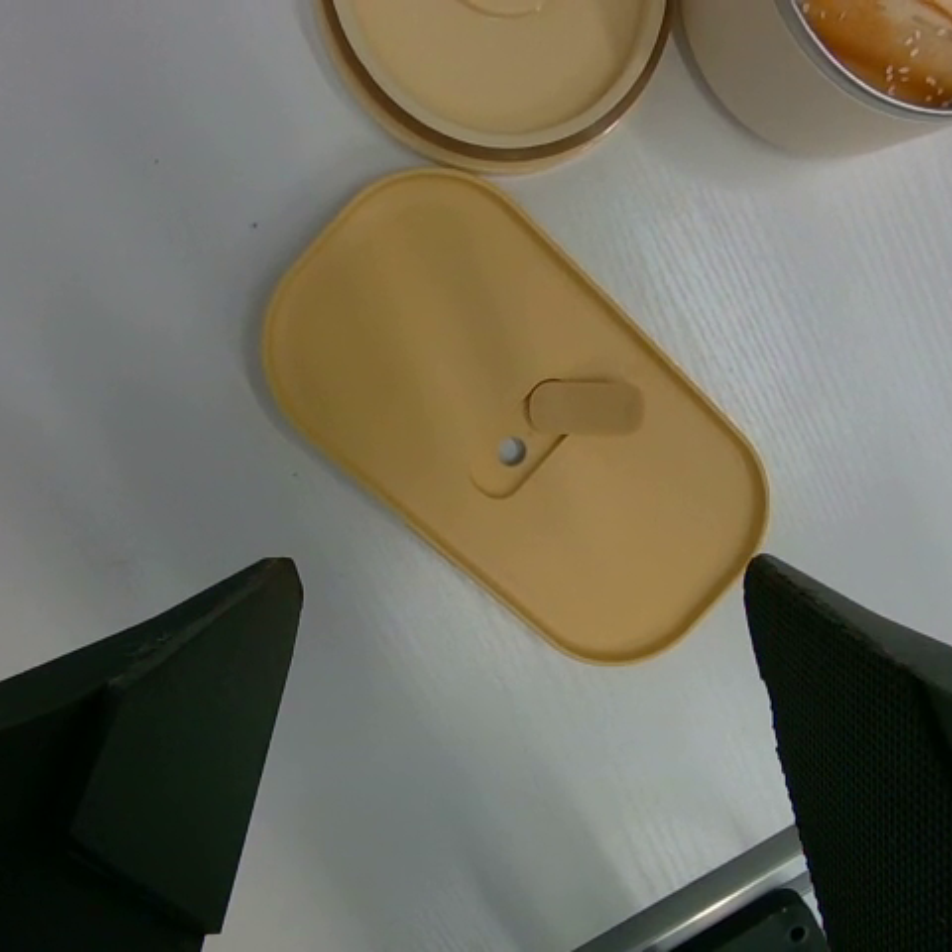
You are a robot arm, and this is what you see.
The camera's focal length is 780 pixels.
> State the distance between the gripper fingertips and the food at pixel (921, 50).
about 7.6 inches
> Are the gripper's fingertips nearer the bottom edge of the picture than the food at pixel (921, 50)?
yes
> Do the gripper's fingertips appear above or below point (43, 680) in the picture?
above
